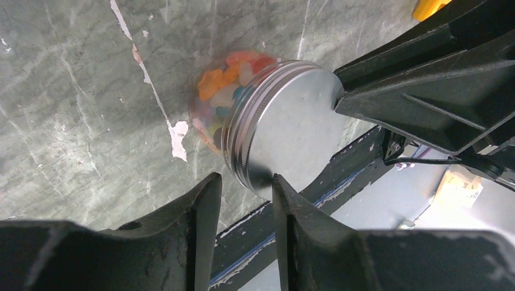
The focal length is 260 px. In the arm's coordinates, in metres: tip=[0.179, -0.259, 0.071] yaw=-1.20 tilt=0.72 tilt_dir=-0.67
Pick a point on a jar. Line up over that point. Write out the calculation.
Jar: pixel (267, 122)
Going straight down, the gripper lands at: (246, 177)
Error right in the image ≈ 0.007 m
Error up in the image ≈ 0.036 m
Image right, in the arm's axes = (cos(yaw), sin(yaw)) = (cos(-1.20), sin(-1.20)) = (0.362, -0.932)
Image up, in the arm's axes = (-sin(yaw), cos(yaw)) = (0.932, 0.362)
Move = error right × image right + error up × image up = 0.007 × (0.362, -0.932) + 0.036 × (0.932, 0.362) = (0.036, 0.007) m
Goal = tip + move = (0.179, -0.259) + (0.036, 0.007) = (0.215, -0.252) m
Distance to move = √(0.036² + 0.007²) = 0.037 m
Lined up before moving (within 0.02 m)? 0.037 ≥ 0.02, so no
